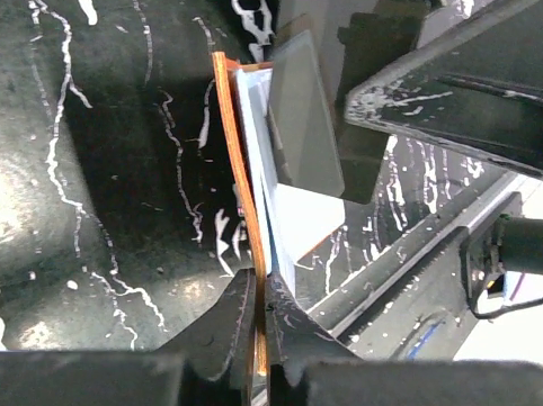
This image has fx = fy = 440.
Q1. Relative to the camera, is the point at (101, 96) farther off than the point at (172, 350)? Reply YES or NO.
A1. YES

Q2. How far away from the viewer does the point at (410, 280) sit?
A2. 14.8 inches

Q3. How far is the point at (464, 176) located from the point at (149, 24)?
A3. 14.7 inches

